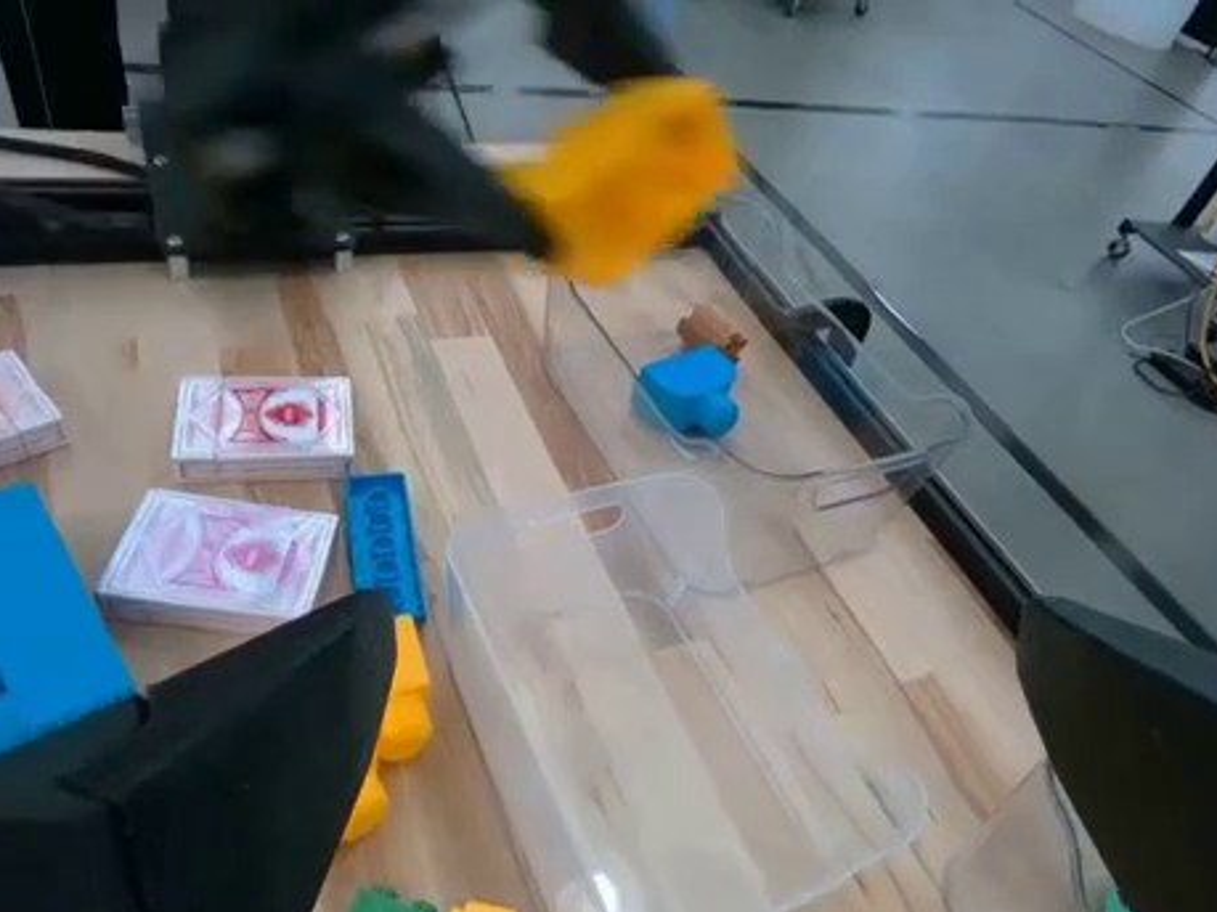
Using the red-and-white card pack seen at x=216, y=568 as the anchor, say whether the small blue toy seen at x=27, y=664 is right or left of it in the image.

left

Does the red-and-white card pack have a width larger than 20 centimetres?

no

